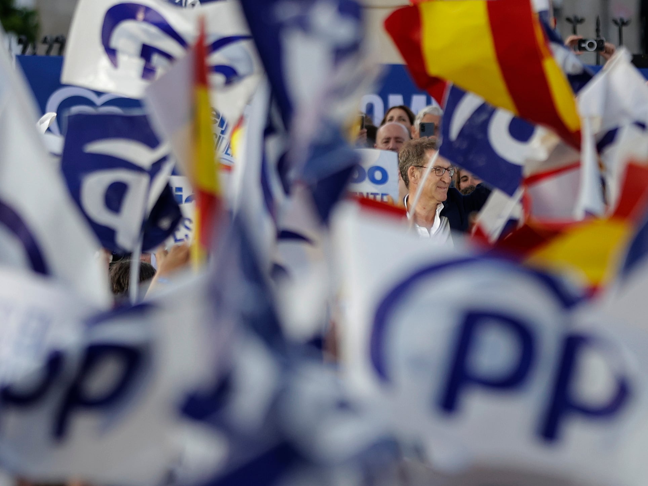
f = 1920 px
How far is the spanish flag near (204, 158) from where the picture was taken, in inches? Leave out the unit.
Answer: 163.5
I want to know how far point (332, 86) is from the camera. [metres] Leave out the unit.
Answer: 4.212
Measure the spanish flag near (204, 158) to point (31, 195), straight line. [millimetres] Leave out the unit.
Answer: 762
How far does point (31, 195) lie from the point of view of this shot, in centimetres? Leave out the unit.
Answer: 473.0
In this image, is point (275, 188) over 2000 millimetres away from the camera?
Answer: Yep
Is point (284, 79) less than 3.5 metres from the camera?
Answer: Nope
